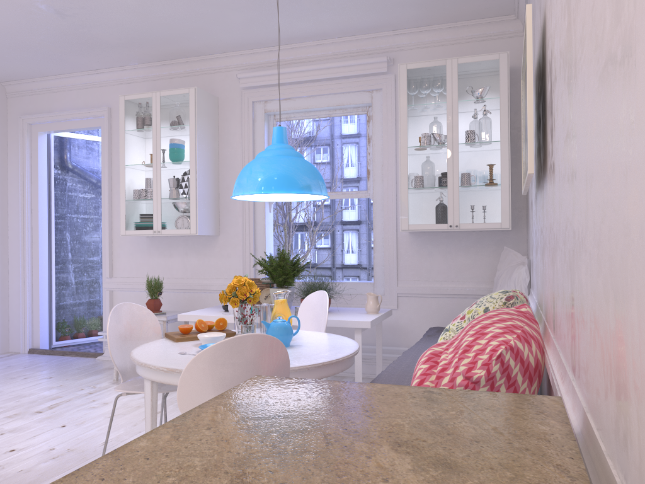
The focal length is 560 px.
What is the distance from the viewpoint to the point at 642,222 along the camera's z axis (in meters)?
0.60

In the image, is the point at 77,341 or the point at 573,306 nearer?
the point at 573,306

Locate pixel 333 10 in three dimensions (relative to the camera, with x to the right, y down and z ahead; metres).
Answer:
(0.08, -1.77, 4.28)

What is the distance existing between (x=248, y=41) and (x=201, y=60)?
0.63m

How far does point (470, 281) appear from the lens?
4561 mm

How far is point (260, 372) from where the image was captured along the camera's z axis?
6.34 ft

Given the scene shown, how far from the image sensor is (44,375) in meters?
4.96

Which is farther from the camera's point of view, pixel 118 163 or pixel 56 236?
pixel 56 236

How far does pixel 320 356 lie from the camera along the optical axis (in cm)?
257

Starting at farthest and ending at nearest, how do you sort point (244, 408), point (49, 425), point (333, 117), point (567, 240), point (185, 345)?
point (333, 117) > point (49, 425) > point (185, 345) > point (567, 240) > point (244, 408)

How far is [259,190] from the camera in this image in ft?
9.68

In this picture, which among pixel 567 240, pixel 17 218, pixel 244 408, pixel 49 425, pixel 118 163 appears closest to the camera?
pixel 244 408

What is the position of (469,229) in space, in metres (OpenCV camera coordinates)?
(1.10, -0.10, 4.19)

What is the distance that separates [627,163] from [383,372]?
92.2 inches

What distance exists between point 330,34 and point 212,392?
3.71m

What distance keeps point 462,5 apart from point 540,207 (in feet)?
7.55

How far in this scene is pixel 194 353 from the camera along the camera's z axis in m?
2.65

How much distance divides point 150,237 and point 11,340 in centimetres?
210

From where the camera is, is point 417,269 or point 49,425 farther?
point 417,269

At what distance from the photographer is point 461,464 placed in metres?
0.76

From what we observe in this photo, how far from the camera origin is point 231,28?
461 cm

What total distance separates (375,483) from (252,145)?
470cm

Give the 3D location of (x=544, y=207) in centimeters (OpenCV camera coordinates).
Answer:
(90, -14, 226)
